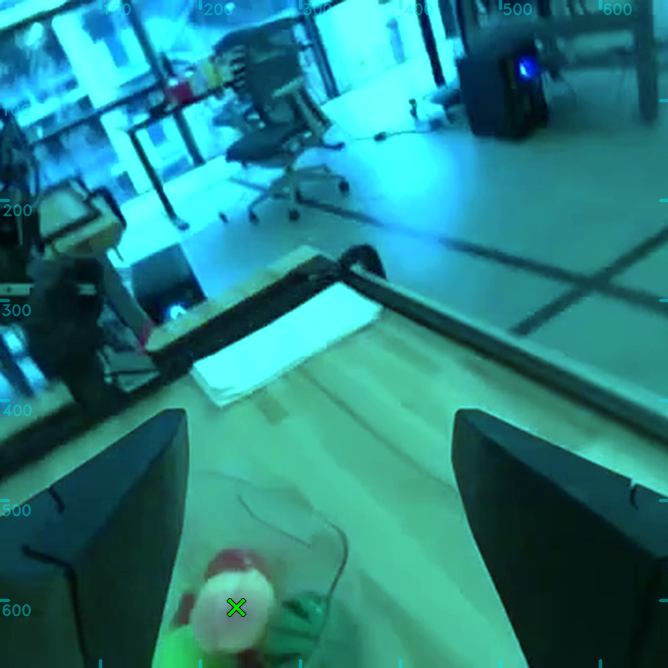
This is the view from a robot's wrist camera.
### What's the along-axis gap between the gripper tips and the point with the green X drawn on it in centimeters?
20.8

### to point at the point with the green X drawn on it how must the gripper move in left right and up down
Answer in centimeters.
left 3.9 / down 25.1

